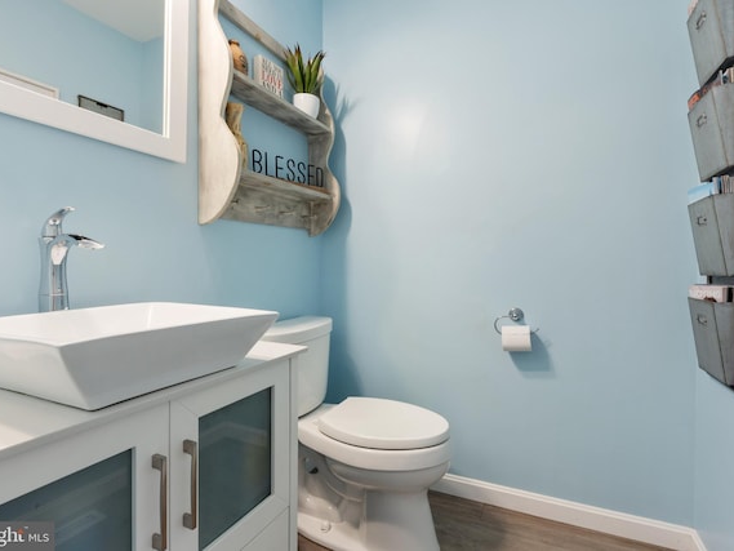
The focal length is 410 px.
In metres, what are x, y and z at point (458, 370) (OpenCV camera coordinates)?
(0.41, 0.43, 1.81)

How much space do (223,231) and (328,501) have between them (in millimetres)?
1123

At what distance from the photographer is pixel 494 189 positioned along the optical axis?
172cm

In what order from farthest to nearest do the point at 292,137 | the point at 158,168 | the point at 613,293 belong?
the point at 292,137 → the point at 613,293 → the point at 158,168

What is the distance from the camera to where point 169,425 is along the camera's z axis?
30.2 inches

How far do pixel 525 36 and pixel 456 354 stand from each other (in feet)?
4.52

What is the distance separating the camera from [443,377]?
1.84m

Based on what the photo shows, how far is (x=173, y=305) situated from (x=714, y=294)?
1525mm

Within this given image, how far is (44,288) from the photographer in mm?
957

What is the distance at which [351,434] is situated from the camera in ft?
4.45

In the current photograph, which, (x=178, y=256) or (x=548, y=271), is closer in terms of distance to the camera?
(x=178, y=256)

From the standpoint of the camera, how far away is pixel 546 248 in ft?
5.39

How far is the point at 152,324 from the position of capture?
1.02 metres

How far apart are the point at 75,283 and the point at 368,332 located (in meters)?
1.24

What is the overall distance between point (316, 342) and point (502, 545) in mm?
1033

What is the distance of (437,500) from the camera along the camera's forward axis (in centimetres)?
179

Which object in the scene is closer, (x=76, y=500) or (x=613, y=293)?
(x=76, y=500)

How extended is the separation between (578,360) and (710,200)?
0.74m

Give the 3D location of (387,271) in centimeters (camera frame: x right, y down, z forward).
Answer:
(10, -2, 196)

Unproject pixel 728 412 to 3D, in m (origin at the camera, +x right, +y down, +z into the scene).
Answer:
(1.06, 0.40, 1.17)

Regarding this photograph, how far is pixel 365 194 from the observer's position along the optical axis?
201 cm

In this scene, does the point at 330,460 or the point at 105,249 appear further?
the point at 330,460

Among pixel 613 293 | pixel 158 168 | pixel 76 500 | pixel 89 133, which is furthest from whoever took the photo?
pixel 613 293
